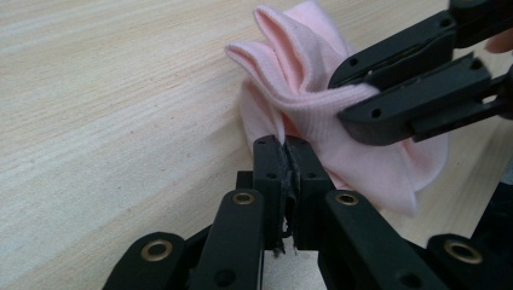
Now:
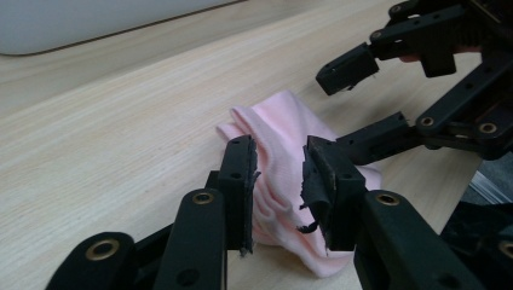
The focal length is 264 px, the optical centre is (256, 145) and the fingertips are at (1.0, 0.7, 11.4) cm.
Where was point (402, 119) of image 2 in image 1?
[479, 67]
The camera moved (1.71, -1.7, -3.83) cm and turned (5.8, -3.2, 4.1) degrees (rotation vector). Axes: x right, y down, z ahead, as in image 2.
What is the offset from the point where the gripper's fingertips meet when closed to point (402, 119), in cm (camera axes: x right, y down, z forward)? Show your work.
Same point in image 1: (479, 67)
Lens distortion: small
With the camera's turn undone = (479, 67) rotated by (-5.8, 3.2, -4.1) degrees = (493, 76)
Parallax in x = 493 - 402 = 91 px
Pixels from centre = 493 - 256 = 237 px
Depth = (focal length * move right - pixels from centre * move ahead) / parallax = (264 * 1.71 - 237 * (-3.83)) / 91 = (451.44 - (-907.71)) / 91 = 1359.15 / 91 = 14.9 cm
Right of the camera = (x - centre x) * depth / focal length = (402 - 256) * 14.9 / 264 = 8.2 cm
Down from the camera = (y - centre y) * depth / focal length = (119 - 145) * 14.9 / 264 = -1.5 cm
Offset = (right, down, depth) - fingertips = (8.2, -1.5, 14.9) - (1.0, 0.7, 11.4) = (7.2, -2.2, 3.5) cm
Between the fingers? no
